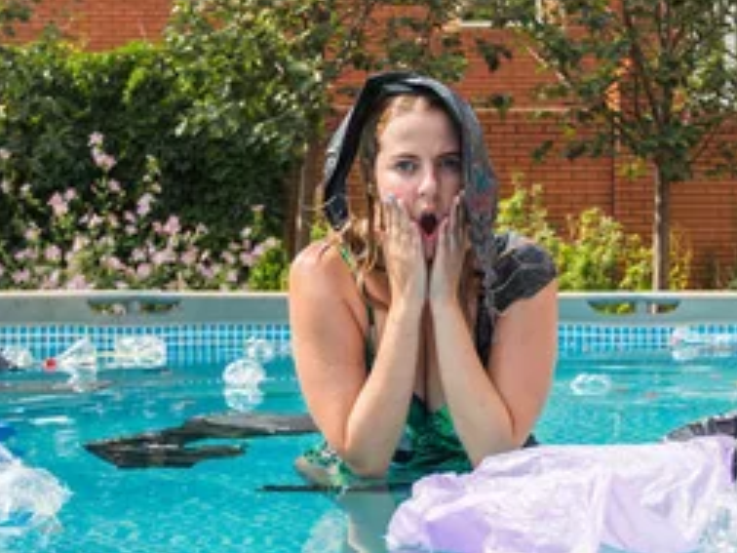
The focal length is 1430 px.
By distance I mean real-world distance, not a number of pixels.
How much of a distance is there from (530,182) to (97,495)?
30.8ft

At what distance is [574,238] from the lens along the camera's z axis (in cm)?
1310

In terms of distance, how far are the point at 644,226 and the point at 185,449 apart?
8.93 meters

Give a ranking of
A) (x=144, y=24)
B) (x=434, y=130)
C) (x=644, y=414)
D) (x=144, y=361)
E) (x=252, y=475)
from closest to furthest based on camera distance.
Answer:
(x=434, y=130), (x=252, y=475), (x=644, y=414), (x=144, y=361), (x=144, y=24)

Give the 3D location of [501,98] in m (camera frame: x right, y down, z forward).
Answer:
(1.08, -1.45, 11.58)

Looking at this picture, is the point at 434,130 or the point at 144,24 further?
the point at 144,24

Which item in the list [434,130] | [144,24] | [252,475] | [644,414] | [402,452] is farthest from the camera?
[144,24]

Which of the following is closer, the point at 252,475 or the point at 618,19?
the point at 252,475

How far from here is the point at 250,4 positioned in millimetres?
10087

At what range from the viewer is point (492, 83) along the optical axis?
1566 centimetres

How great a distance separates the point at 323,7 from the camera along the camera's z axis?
10.0 meters

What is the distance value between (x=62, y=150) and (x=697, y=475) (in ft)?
30.6

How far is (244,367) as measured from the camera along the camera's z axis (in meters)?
7.11

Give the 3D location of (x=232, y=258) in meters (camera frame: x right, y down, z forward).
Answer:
(-1.13, -0.14, 11.84)

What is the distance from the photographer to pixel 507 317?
3492 mm

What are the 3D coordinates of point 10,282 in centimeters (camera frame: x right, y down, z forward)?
(-280, 5, 1116)

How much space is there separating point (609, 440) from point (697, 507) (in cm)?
218

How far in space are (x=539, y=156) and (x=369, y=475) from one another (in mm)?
7760

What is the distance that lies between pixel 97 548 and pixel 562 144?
10.0 meters

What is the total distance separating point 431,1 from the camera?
33.4 ft

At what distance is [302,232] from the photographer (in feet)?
35.2

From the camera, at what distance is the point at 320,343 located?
3.51 metres

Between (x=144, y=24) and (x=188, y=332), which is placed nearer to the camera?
(x=188, y=332)
